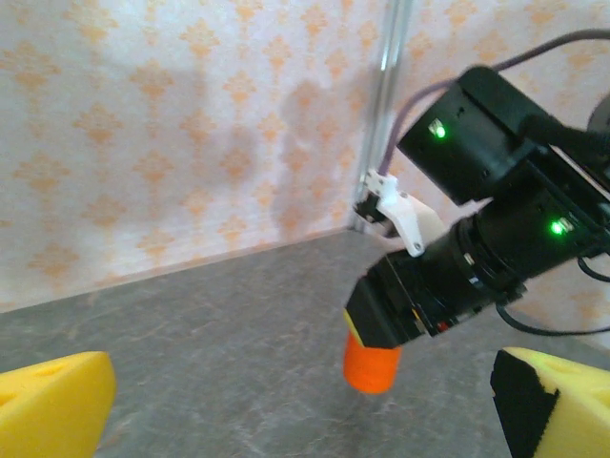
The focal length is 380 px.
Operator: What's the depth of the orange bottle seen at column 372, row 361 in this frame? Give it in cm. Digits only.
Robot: 34.2
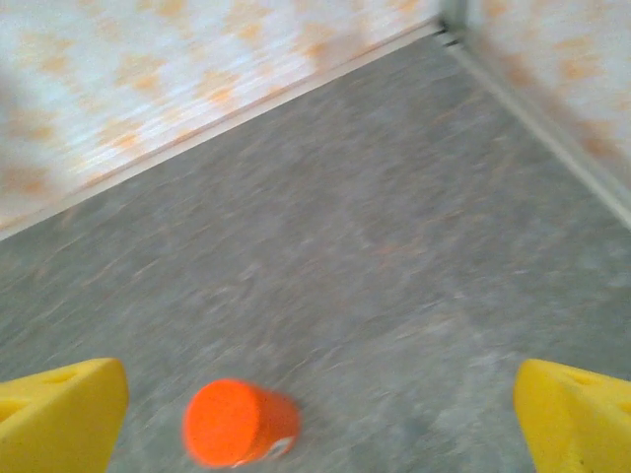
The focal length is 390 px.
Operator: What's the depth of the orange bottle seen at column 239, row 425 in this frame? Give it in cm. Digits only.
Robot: 24.0
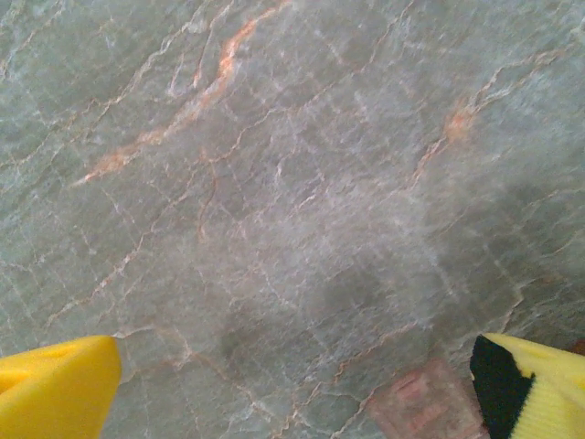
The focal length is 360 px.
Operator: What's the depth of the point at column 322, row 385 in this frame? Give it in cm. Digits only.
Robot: 14.8
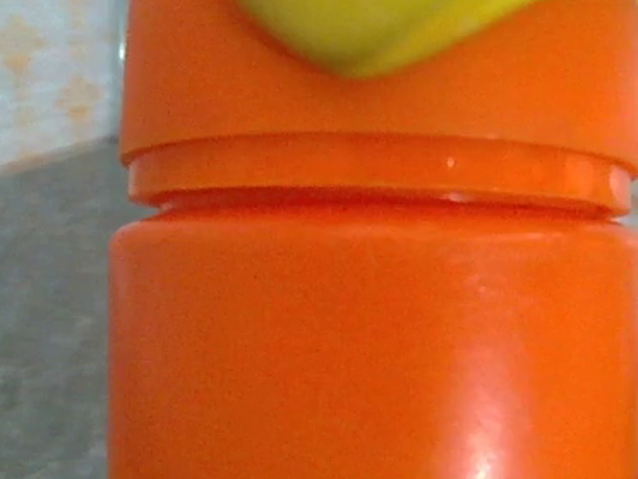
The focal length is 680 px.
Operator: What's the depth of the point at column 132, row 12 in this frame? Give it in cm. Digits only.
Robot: 6.4
